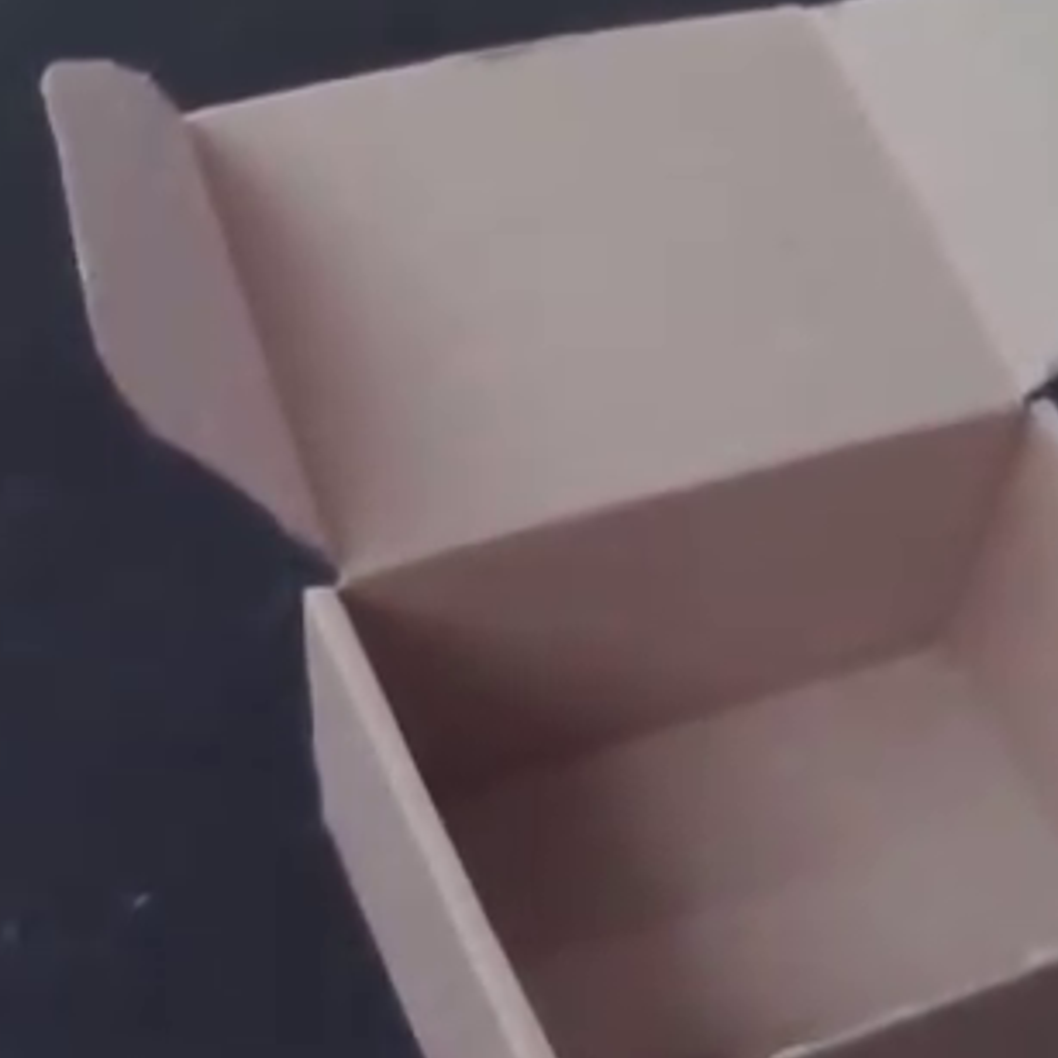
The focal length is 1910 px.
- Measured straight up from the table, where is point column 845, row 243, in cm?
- 10.2 cm
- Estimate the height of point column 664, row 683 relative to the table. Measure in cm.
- 2.2 cm
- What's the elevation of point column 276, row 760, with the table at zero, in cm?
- 0.0 cm
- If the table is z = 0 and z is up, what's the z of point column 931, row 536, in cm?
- 4.9 cm
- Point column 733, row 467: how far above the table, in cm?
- 9.1 cm
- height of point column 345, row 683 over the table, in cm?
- 8.8 cm
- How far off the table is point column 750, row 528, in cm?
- 7.1 cm
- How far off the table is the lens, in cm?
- 38.0 cm
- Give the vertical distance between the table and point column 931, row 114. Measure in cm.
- 11.9 cm
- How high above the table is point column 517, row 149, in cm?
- 11.5 cm
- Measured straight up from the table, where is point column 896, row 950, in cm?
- 0.0 cm
